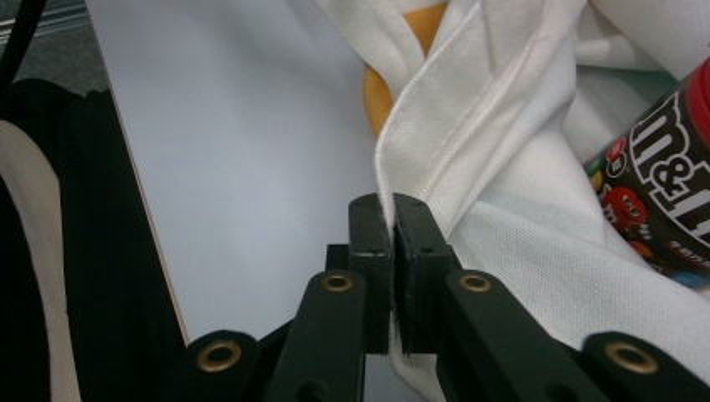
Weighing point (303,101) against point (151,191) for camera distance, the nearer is point (151,191).
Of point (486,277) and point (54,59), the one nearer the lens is point (486,277).
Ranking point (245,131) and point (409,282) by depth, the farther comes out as point (245,131).
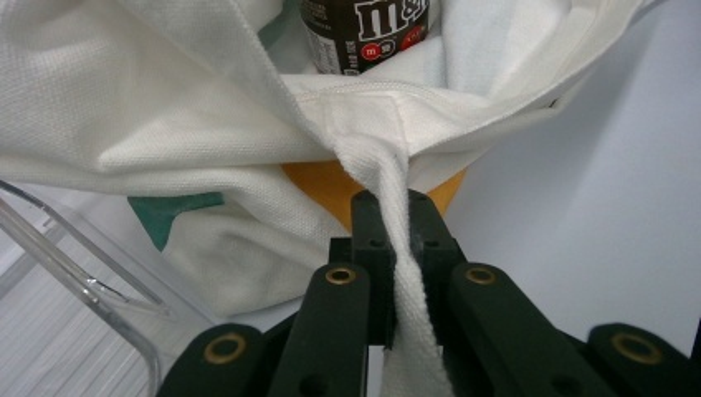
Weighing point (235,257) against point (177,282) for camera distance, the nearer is point (235,257).
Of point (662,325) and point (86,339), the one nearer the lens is point (662,325).
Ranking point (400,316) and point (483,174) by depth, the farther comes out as point (483,174).
